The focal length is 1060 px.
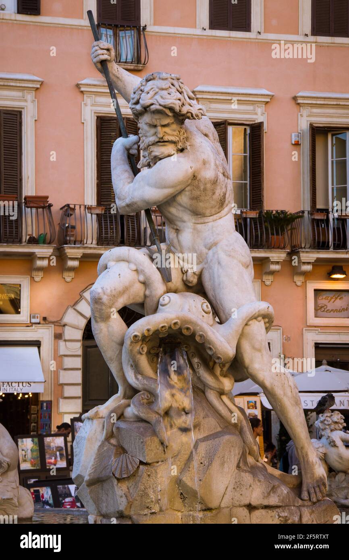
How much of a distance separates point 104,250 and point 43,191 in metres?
1.74

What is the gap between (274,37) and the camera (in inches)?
845

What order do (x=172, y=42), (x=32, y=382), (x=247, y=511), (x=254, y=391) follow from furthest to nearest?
(x=172, y=42), (x=32, y=382), (x=254, y=391), (x=247, y=511)

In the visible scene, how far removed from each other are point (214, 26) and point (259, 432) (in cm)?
1189

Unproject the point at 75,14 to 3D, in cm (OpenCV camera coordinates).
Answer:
(-192, -515, 2059)

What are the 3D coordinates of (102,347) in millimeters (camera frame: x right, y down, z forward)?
(-373, 354, 5531)

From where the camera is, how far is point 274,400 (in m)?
5.57

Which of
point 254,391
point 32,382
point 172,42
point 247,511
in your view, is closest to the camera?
point 247,511

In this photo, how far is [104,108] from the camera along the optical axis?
2055 cm

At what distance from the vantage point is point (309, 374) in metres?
14.5

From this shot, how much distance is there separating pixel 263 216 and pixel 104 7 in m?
5.14

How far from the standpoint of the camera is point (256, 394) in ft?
46.8

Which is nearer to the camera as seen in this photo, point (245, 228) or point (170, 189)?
point (170, 189)

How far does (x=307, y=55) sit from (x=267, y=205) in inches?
131

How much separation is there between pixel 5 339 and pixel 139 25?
6.70 metres

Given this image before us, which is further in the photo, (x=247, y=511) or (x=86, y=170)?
(x=86, y=170)

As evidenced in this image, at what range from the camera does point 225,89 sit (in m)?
21.0

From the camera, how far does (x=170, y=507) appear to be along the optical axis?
5.16 meters

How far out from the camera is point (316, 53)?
21.6 m

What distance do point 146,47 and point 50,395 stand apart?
6.97 meters

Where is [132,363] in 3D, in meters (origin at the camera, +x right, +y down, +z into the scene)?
(-0.21, 0.42, 5.42)

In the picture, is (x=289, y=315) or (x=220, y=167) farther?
(x=289, y=315)

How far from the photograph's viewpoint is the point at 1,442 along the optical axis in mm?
6738
